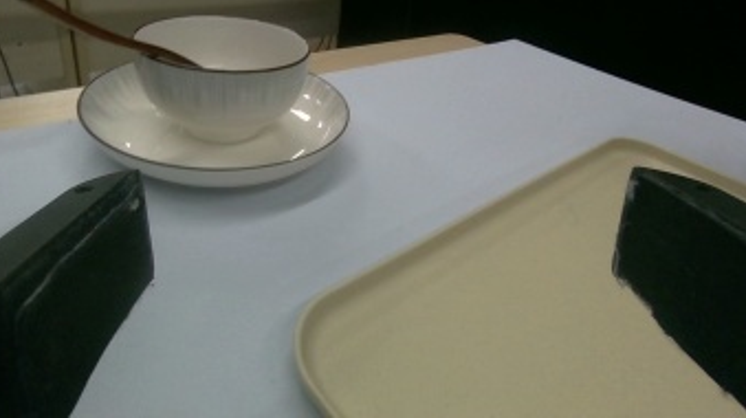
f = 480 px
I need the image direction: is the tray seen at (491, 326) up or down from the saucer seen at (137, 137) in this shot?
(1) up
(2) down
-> 2
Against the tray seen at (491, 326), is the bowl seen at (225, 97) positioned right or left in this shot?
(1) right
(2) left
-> 2
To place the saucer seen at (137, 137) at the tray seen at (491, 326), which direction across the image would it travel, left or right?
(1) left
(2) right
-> 2
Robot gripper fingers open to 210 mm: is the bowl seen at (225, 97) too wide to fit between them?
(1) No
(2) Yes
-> 1
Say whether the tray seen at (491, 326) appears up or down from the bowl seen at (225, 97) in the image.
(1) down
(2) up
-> 1
